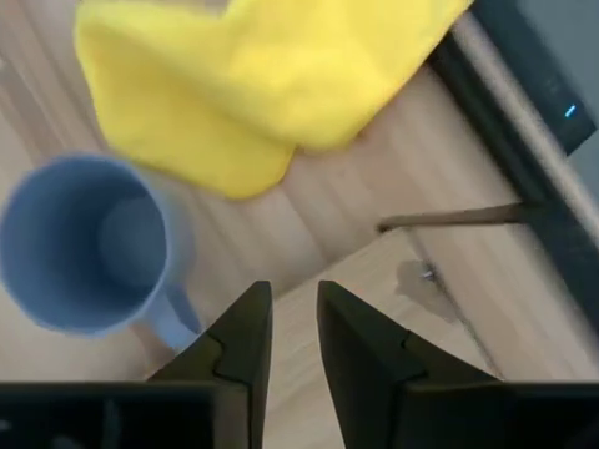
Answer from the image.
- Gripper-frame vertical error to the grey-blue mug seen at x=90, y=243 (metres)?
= down by 0.059
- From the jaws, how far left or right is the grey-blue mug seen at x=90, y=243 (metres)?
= left by 0.136
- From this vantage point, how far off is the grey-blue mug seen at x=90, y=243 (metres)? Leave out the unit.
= 0.293
